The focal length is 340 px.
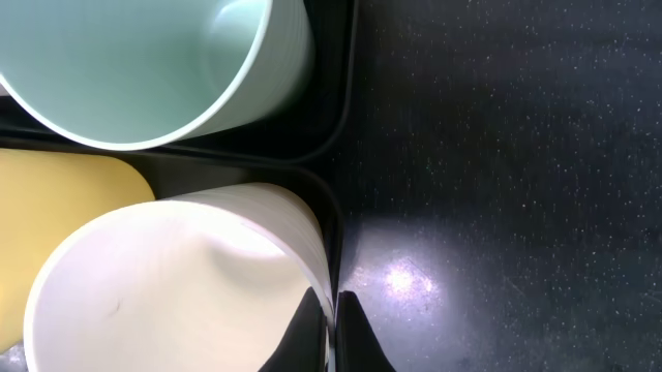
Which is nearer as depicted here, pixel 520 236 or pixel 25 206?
pixel 25 206

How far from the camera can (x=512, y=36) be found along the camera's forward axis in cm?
14.2

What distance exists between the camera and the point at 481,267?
6.29 inches

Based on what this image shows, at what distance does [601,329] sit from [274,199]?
0.16 m

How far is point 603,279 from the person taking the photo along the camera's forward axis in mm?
153

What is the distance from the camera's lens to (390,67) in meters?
0.15

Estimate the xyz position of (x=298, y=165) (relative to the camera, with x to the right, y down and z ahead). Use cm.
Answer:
(-1.5, -1.1, 16.4)

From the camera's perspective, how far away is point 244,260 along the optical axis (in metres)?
0.16

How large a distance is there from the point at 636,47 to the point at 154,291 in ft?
0.70

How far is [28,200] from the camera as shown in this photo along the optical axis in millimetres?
108

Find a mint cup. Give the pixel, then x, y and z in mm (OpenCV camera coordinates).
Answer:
(136,62), at (-72, -47, 126)

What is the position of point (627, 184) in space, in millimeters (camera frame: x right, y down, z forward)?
(129, -2, 145)

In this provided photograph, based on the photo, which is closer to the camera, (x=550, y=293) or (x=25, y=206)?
(x=25, y=206)

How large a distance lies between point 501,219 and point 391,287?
61mm

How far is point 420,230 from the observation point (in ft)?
0.53

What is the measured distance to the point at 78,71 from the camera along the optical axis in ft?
0.33

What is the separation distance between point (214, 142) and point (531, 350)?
7.30 inches

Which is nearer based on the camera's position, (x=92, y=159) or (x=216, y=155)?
(x=92, y=159)
